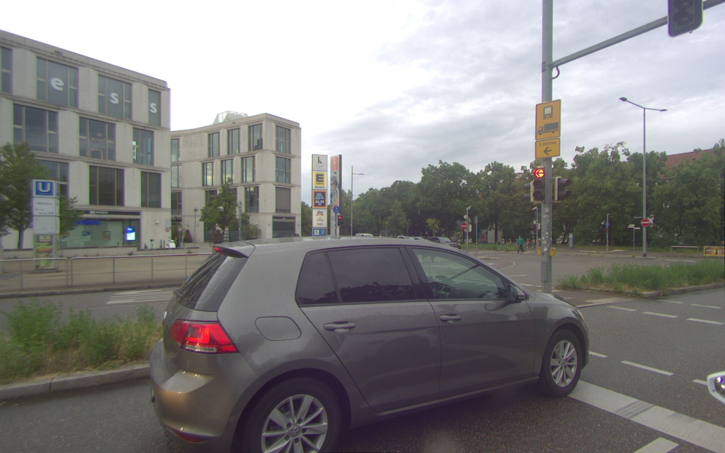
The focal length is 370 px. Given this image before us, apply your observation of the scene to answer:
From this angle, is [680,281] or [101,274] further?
[101,274]

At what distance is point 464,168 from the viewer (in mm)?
64729

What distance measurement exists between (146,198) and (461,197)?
45.6 metres

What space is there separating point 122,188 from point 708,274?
4140 cm

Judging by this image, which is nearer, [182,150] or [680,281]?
[680,281]

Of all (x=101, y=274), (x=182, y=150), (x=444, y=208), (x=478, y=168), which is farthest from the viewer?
(x=478, y=168)

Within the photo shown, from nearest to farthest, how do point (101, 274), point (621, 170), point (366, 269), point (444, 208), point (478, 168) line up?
point (366, 269) → point (101, 274) → point (621, 170) → point (444, 208) → point (478, 168)

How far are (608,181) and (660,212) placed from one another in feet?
36.0

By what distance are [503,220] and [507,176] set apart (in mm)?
8312

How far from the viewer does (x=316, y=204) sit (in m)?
39.3

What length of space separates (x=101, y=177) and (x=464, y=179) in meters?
49.2

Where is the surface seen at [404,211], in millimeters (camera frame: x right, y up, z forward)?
(7159, 3094, 68459)

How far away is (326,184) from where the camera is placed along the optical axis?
39680mm

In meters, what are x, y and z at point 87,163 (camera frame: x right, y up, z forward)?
(-24.37, 5.54, 32.66)

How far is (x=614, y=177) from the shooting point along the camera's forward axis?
46951 mm

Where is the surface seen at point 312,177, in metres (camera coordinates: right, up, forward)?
(-5.57, 5.25, 39.20)

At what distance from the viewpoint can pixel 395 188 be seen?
73548 mm

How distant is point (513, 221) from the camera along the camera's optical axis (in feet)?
198

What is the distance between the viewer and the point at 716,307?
7929mm

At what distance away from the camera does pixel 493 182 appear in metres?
70.9

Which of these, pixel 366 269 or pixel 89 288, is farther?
pixel 89 288

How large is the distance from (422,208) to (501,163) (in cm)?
1793

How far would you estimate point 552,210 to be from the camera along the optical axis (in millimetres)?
52712
